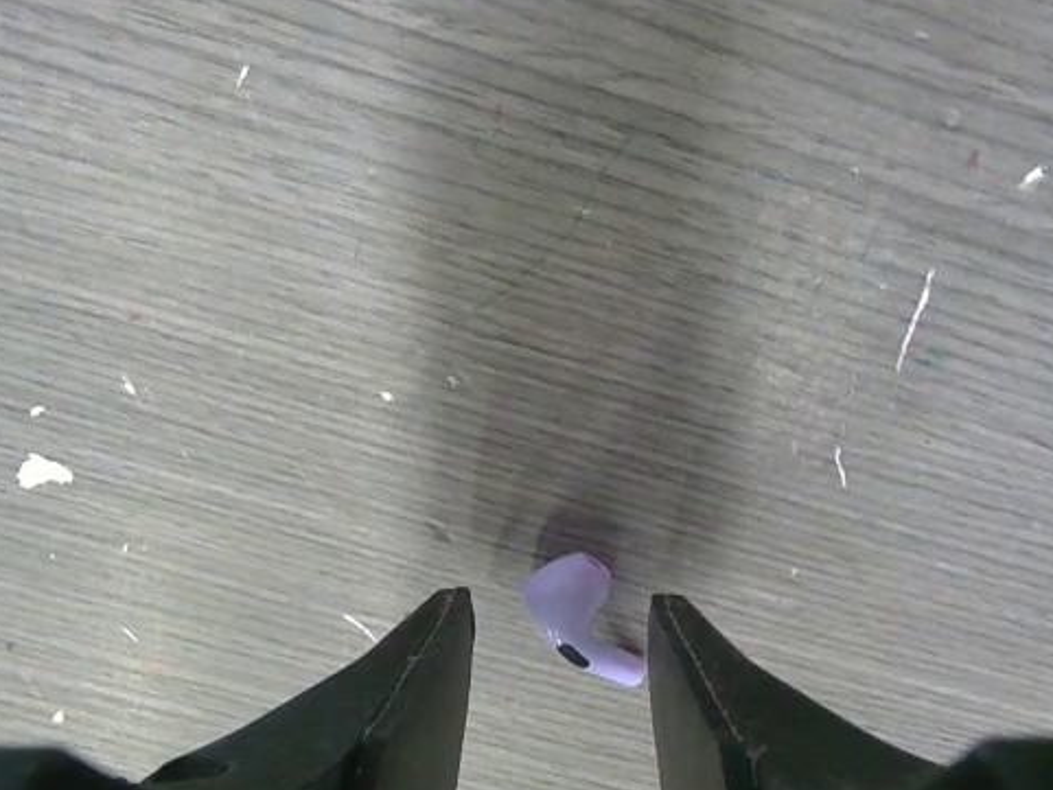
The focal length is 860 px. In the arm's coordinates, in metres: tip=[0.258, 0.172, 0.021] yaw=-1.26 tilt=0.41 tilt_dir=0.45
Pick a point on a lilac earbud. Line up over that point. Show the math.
Lilac earbud: at (565, 596)
Where the gripper would land: (561, 582)
Error right in the image ≈ 0.001 m
Error up in the image ≈ -0.003 m
Image right, in the arm's axes = (cos(yaw), sin(yaw)) = (cos(-1.26), sin(-1.26)) = (0.306, -0.952)
Image up, in the arm's axes = (-sin(yaw), cos(yaw)) = (0.952, 0.306)
Move = error right × image right + error up × image up = 0.001 × (0.306, -0.952) + (-0.003) × (0.952, 0.306) = (-0.003, -0.002) m
Target = tip + move = (0.258, 0.172) + (-0.003, -0.002) = (0.255, 0.170) m
Length of the move = √((-0.003)² + (-0.002)²) = 0.004 m
Lined up before the move (within 0.02 m)? 0.004 < 0.02, so yes
